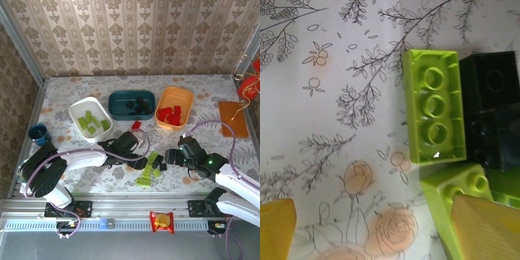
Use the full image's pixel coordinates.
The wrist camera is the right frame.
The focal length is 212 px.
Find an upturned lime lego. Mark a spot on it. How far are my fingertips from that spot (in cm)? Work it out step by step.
Where the fingertips would meet: at (373, 207), depth: about 9.4 cm
Upturned lime lego: at (435, 114), depth: about 12.0 cm
Forward = object depth - fingertip depth = 12.0 - 9.4 = 2.6 cm
Right of the fingertips: about 3.6 cm
Down from the fingertips: about -4.4 cm
Total distance = sqrt(forward^2 + right^2 + down^2) = sqrt(2.6^2 + 3.6^2 + (-4.4)^2) = 6.3 cm
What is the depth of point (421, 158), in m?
0.118
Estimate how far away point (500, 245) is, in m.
0.060
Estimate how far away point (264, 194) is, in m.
0.106
